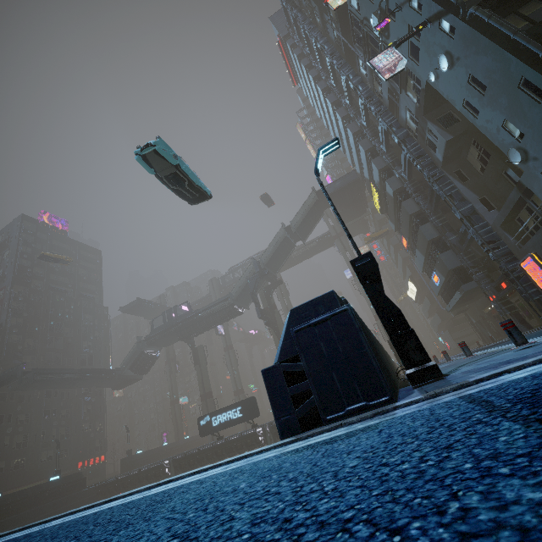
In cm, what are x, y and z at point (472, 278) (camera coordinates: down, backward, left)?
(57, -2150, -1596)

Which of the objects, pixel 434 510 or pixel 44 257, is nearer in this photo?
pixel 434 510

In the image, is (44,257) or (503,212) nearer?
(503,212)

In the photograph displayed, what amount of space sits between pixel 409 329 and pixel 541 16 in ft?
52.7

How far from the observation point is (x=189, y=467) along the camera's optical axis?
104 ft

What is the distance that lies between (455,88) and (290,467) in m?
21.1

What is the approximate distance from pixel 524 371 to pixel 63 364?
2556 inches

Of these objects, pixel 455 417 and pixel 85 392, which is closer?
pixel 455 417

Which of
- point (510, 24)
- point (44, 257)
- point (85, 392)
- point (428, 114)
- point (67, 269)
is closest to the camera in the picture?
point (510, 24)

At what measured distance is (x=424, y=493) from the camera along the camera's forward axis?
0.91 metres

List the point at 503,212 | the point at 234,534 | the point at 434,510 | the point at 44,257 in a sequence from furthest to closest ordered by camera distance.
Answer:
1. the point at 44,257
2. the point at 503,212
3. the point at 234,534
4. the point at 434,510

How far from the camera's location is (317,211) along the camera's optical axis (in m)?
43.4

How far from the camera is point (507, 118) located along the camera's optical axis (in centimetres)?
1328

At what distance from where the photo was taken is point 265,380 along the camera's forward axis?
4.96 m

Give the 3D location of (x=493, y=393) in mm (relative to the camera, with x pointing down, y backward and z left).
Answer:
(973, -2154, -1767)

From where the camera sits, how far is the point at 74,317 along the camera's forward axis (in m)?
56.2

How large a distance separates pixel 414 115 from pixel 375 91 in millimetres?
7326

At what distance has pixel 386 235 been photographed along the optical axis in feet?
158

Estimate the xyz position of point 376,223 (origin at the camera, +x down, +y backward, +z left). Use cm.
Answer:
(-974, -5519, -2147)

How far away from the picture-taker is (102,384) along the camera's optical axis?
47.2m

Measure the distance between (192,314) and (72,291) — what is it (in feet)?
111

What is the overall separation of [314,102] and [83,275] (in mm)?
60596

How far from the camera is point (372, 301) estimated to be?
6.18 metres
